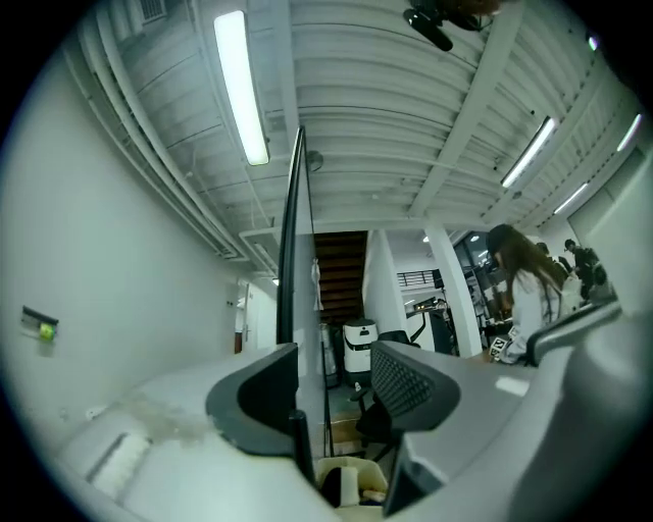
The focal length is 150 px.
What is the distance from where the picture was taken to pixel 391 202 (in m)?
2.060

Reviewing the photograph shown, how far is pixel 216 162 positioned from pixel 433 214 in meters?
3.021

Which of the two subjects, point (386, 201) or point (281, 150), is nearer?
point (281, 150)

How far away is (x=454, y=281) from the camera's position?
1.697m

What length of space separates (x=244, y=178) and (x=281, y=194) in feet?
1.574

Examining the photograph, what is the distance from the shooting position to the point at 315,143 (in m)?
1.274

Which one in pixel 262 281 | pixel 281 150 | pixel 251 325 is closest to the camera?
pixel 281 150

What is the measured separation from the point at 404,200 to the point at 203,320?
10.993ft

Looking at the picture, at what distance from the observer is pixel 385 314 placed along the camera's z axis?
2159 mm

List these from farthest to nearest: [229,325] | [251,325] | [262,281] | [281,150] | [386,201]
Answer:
[262,281] → [251,325] → [229,325] → [386,201] → [281,150]

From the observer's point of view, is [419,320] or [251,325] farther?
[251,325]

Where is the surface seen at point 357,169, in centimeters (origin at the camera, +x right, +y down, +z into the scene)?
(32.0, -107.0, 157.6)

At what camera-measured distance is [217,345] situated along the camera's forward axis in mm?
1923

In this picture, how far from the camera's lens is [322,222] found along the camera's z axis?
201.0cm

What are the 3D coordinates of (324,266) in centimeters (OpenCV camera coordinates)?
(-7.7, 5.1, 270.6)

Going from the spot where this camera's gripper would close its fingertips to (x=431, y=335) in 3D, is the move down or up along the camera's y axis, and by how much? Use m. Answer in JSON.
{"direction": "down", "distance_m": 0.970}

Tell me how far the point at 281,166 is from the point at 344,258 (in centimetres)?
181.4

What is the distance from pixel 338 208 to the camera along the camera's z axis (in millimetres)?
2096

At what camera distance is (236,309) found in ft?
8.710

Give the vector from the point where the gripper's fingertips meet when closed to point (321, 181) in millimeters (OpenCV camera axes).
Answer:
(-96, -1021, 1582)

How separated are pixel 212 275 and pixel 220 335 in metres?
0.984

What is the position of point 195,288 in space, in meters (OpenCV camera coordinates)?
(-1.798, 0.327, 1.677)

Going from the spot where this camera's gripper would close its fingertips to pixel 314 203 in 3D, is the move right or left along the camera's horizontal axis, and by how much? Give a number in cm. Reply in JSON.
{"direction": "left", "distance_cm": 20.3}

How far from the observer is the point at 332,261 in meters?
2.745

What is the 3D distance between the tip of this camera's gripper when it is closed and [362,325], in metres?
2.426

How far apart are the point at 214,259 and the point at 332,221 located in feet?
6.422

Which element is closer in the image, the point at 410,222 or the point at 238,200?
the point at 238,200
